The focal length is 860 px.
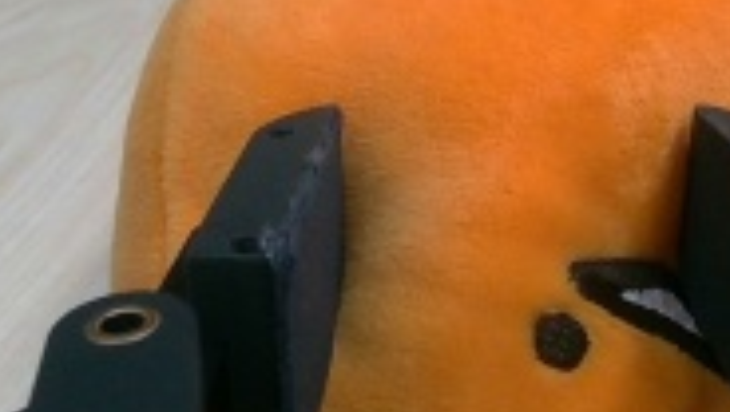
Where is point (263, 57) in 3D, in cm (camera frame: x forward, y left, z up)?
(10.1, 1.2, 1.7)

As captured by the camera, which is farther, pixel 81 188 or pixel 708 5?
pixel 81 188

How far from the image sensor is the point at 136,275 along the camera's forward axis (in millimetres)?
106

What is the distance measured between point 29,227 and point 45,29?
2.67 inches

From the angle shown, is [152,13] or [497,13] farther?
[152,13]

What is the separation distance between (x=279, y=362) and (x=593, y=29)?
50 mm

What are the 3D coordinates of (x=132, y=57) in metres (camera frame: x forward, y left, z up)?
(0.229, 0.060, 0.039)

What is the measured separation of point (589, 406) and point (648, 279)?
1.5 centimetres

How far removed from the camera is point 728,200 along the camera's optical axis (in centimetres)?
8.4

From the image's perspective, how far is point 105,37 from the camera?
0.766 feet

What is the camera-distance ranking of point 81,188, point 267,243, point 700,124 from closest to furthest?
point 267,243 < point 700,124 < point 81,188

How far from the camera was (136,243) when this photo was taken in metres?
0.11

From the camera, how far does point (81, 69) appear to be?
225 mm

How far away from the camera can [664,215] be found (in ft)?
0.31

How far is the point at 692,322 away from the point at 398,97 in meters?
0.04

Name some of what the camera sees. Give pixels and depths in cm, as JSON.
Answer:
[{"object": "orange plush toy", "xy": [533, 120], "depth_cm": 9.3}]

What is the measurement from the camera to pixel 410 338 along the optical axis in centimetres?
9.3

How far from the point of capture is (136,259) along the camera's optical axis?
0.11 metres
